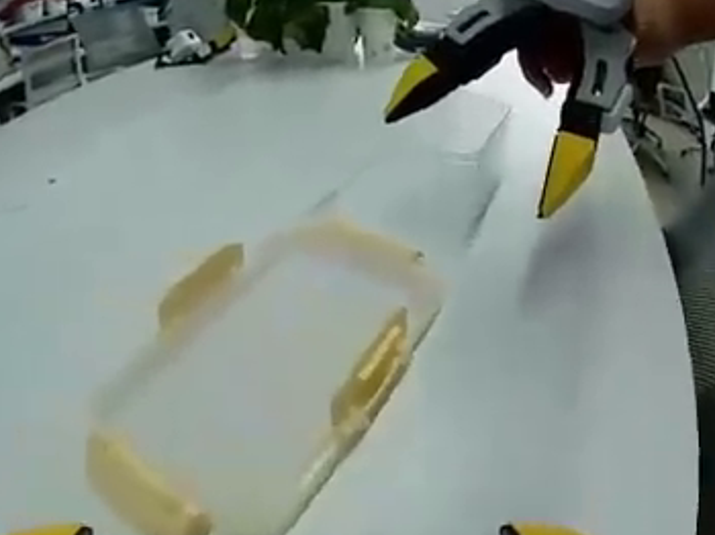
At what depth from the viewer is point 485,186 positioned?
0.35m

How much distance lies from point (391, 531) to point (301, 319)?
11.8 centimetres

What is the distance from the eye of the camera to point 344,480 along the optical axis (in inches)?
6.00

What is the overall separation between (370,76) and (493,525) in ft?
2.26

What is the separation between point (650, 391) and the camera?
7.36 inches

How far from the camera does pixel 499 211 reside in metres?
0.32

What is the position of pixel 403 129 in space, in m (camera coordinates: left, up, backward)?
(-0.052, 0.153, -0.462)

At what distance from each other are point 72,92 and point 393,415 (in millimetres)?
1146

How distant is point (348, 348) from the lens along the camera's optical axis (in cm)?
20.6

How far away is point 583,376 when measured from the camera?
7.68 inches

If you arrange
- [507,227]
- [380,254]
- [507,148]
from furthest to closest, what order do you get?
[507,148], [507,227], [380,254]

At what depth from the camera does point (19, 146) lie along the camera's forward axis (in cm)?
55.1

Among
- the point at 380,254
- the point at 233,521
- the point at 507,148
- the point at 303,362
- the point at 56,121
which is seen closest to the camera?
the point at 233,521

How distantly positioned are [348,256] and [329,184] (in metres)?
0.10

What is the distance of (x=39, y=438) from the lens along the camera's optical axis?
0.505 feet

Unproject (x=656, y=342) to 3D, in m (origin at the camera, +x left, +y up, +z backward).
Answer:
(-0.184, -0.037, -0.216)

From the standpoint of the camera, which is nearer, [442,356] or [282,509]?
[282,509]

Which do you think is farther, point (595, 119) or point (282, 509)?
point (595, 119)

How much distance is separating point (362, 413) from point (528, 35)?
0.830 feet

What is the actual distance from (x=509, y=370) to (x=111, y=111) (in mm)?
718

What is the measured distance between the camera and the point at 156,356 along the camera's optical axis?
0.652 ft

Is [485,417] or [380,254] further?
[380,254]

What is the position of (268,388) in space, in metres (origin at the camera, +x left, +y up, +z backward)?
(0.040, -0.054, -0.186)
